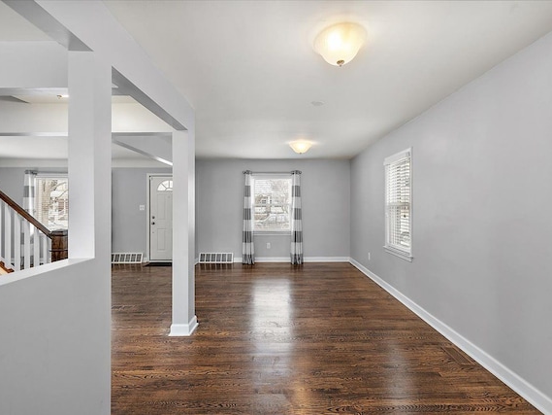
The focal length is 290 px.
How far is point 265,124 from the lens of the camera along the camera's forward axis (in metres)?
3.94

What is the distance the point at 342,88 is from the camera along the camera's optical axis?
273 cm

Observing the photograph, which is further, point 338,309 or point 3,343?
point 338,309

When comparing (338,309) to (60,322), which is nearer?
(60,322)

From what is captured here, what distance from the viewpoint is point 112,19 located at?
1706mm

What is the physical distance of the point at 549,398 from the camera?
1.79 meters

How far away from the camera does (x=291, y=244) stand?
6850 millimetres

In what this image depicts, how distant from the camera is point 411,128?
12.2 feet

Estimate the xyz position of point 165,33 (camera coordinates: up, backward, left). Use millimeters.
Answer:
(1121, -1880, 714)

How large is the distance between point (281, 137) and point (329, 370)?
337 cm

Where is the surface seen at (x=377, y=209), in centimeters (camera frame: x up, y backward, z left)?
(-3, -502, -178)

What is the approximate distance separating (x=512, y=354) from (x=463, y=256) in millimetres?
860

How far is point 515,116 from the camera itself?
2081 mm

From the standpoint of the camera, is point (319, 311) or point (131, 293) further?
point (131, 293)

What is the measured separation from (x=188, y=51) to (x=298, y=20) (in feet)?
2.79

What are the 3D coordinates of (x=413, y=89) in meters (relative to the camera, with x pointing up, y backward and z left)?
(1.12, -2.74, -1.32)

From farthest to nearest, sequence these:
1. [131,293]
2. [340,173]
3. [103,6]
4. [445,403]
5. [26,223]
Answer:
[340,173] → [131,293] → [26,223] → [445,403] → [103,6]

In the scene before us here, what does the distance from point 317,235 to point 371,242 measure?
1812 mm

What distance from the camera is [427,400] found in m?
1.95

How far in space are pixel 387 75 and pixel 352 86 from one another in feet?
1.06

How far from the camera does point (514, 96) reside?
209 centimetres

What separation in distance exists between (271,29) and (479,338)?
291 centimetres

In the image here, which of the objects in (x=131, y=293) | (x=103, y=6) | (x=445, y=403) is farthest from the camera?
(x=131, y=293)
